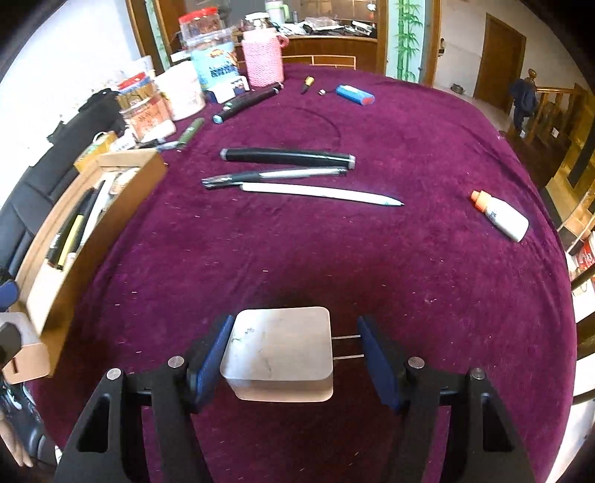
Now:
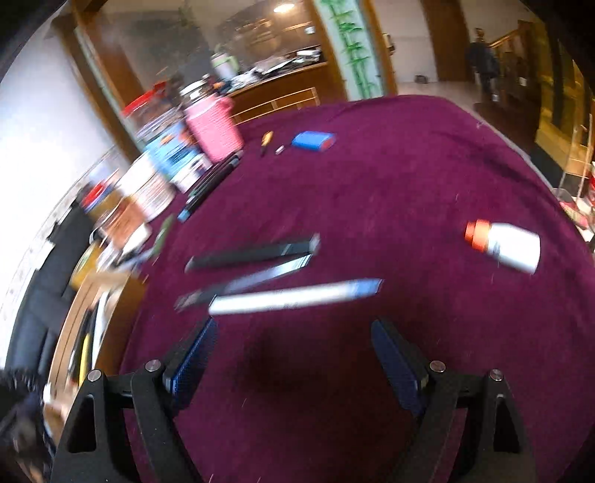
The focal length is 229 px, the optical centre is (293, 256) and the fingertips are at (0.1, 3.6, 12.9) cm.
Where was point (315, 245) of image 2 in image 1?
[352, 162]
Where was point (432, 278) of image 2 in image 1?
[440, 215]
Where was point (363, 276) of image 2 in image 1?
[387, 195]
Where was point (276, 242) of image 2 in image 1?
[313, 152]
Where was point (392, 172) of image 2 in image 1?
[418, 137]
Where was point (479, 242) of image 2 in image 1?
[481, 205]
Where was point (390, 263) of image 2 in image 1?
[409, 193]
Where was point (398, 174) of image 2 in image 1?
[423, 140]
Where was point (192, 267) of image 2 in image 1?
[224, 155]
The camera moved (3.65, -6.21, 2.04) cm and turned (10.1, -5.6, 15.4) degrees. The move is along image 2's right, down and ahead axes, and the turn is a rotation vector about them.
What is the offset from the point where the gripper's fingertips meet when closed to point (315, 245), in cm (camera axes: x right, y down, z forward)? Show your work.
In image 1: (352, 162)
Lens distortion: too large to triangulate
Depth by eye ≈ 20.0 cm
Right of the camera = (x − centre x) × depth ÷ focal length = (315 − 293) × 20.0 ÷ 229 = 1.9 cm
Down from the camera = (y − centre y) × depth ÷ focal length = (245 − 256) × 20.0 ÷ 229 = -1.0 cm
From the fingertips = (right, down, depth) − fingertips = (1.9, -1.0, 20.0) − (0.1, 3.6, 12.9) = (1.8, -4.6, 7.1) cm
Is that point where the fingertips would close? no
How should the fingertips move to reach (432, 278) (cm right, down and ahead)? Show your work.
In image 1: (440, 215)
Lens distortion: too large to triangulate
Depth by eye ≈ 15.1 cm
Right of the camera ≈ 10.6 cm
Down from the camera ≈ 1.7 cm
From the fingertips = (right, down, depth) − fingertips = (10.6, 1.7, 15.1) − (0.1, 3.6, 12.9) = (10.5, -1.9, 2.2) cm
Is that point where the fingertips would close? no
